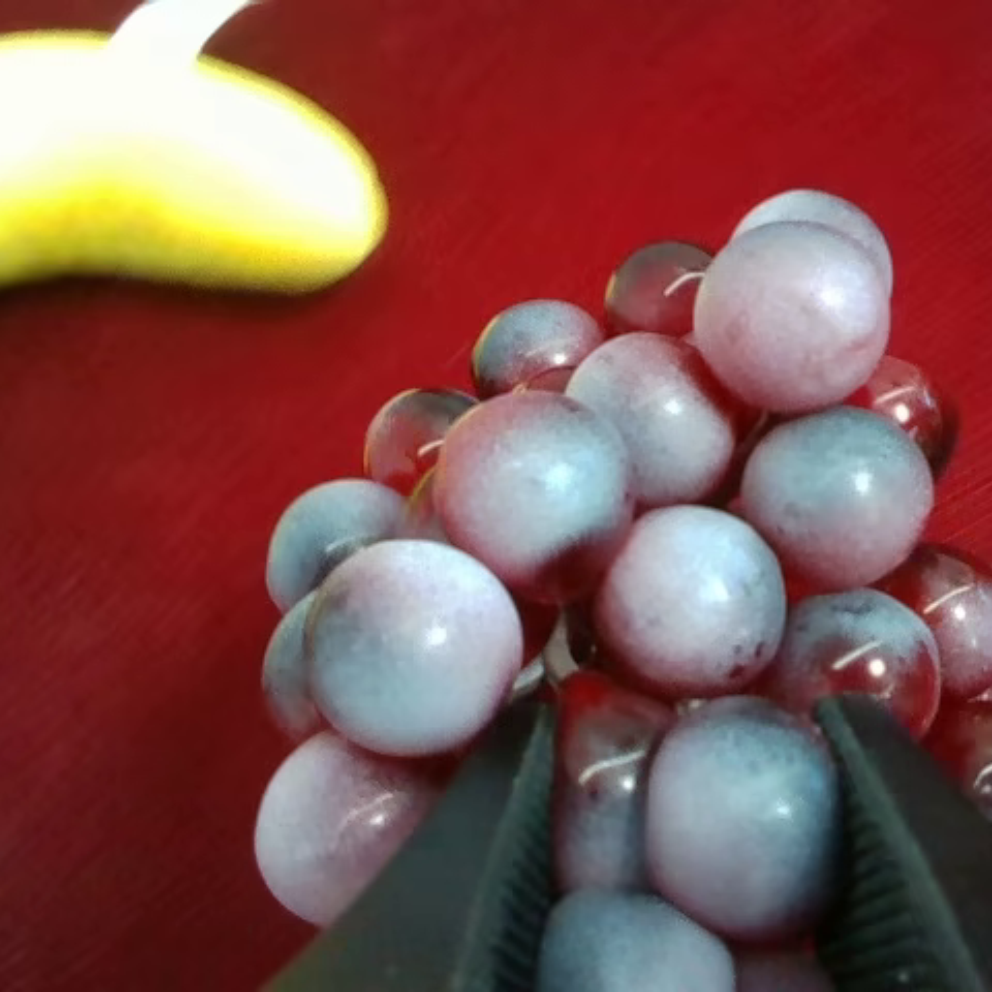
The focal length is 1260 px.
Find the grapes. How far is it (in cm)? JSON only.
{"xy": [666, 600], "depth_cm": 10.7}
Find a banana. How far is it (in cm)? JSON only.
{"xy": [172, 174], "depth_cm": 24.0}
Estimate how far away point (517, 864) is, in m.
0.091
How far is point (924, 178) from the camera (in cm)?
26.1
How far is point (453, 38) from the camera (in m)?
0.287
